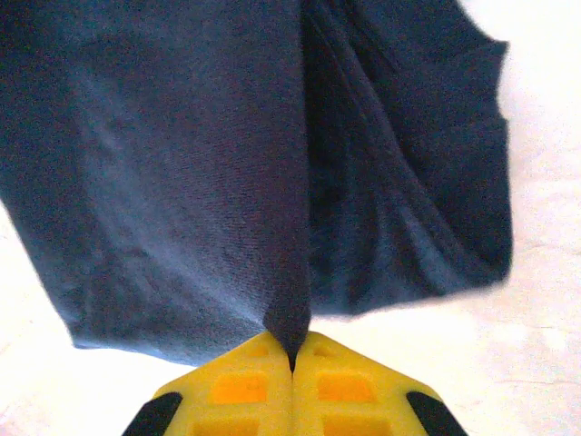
Q1. For alignment with the trousers @ 182,163, what lateral step should the arm take?
A) 44 mm right B) 44 mm left
A1. B

Q2. how much further forward from the fingertips to the trousers @ 182,163
A) 458 mm B) 249 mm C) 135 mm D) 73 mm
A2. D

Q3. What's the vertical misalignment between the gripper heading and the trousers @ 182,163, seen in the wrist cam?
A) 28 mm up B) 28 mm down
A3. A

